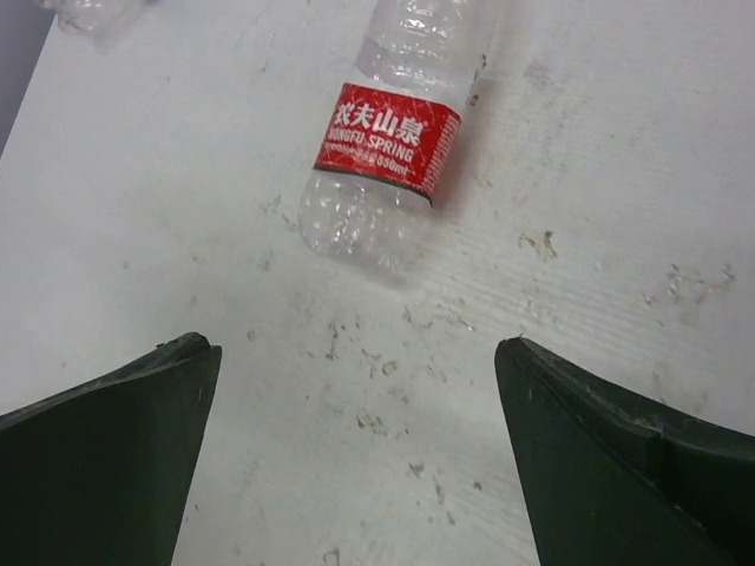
**Question:** Determine whether the bottle at <419, 61> is positioned to the right of the gripper in the frame.
**Answer:** yes

**Question:** Left or right of the claw is the label at <392, 130>?
**Answer:** right

**Question:** Along the approach direction, how far is the label at <392, 130> past the fingertips?
**Answer:** 13.9 centimeters

**Question:** Along the direction of approach, how far does the bottle at <419, 61> lie ahead of the tips?
**Answer:** 18.6 centimeters

